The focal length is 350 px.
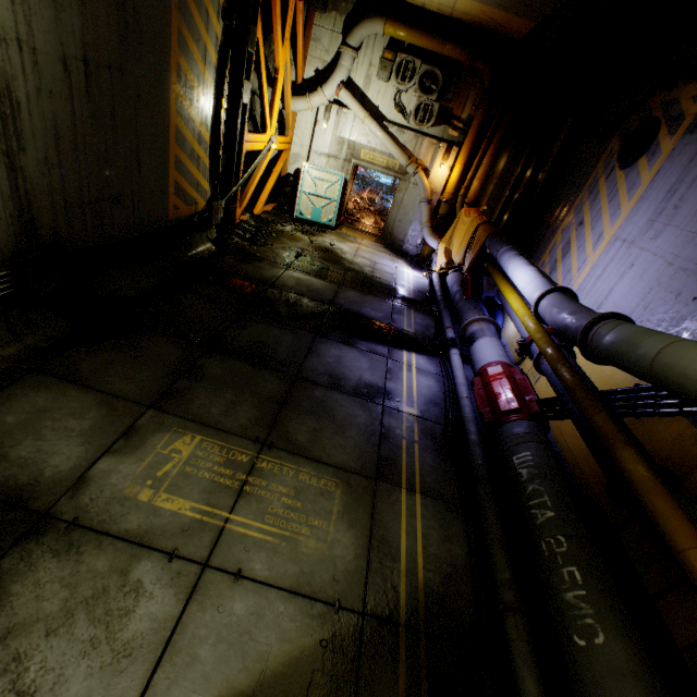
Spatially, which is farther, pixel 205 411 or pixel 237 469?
pixel 205 411

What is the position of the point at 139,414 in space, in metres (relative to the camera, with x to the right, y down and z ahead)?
(-2.55, 0.80, 4.26)

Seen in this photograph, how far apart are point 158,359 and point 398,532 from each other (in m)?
4.04

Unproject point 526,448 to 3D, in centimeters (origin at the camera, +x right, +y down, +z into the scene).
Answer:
(241, 135, 471)

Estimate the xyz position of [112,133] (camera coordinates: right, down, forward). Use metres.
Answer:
(-3.49, -3.18, 5.16)

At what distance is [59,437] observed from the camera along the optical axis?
3.73 metres

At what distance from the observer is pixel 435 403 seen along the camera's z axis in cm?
620

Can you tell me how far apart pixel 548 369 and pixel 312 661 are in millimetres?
4877

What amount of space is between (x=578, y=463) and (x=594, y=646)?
2.87m

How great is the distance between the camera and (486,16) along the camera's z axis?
9828mm

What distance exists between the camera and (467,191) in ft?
39.9

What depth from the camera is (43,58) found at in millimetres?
3920

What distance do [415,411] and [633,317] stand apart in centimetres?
350

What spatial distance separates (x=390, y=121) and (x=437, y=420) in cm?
1157

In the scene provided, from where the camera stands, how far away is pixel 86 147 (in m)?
4.81

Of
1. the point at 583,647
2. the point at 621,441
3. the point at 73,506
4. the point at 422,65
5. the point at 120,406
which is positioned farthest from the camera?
the point at 422,65

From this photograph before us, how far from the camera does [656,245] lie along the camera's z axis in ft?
16.9

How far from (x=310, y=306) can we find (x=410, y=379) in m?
2.87

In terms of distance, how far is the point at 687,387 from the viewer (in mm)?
2812

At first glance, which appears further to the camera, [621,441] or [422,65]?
[422,65]

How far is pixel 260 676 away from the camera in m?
2.64

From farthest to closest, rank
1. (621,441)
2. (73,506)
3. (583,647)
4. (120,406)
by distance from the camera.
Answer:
(120,406) → (621,441) → (73,506) → (583,647)

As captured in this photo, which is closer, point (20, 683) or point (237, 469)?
point (20, 683)
